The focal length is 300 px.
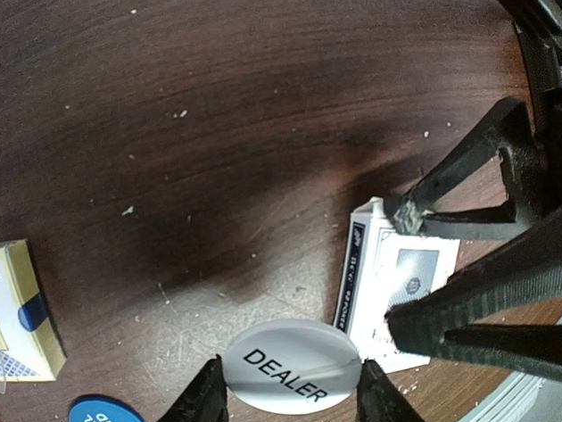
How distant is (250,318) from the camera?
139 millimetres

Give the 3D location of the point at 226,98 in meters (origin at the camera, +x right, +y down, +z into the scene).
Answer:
(-0.024, -0.049, 0.125)

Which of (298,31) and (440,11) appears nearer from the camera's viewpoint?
(298,31)

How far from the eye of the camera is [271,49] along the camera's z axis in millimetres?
127

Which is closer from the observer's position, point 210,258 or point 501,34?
point 210,258

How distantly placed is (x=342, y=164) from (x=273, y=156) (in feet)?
0.115

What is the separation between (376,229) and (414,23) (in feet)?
0.423

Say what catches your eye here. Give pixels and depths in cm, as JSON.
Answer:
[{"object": "white DEALER button", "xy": [294, 372], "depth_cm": 8.8}]

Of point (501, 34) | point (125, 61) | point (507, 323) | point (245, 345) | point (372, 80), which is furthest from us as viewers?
point (507, 323)

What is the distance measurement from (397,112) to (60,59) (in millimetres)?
172

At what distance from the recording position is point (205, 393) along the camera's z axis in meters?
0.069

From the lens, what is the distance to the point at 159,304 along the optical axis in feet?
0.416

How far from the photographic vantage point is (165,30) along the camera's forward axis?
0.113 metres

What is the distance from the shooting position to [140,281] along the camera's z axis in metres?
0.123

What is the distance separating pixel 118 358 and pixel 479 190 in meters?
0.239

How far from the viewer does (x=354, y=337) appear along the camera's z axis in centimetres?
13.6

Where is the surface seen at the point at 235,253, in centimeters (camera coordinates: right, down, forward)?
(-2.0, 1.9, 13.4)

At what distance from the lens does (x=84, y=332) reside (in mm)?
117
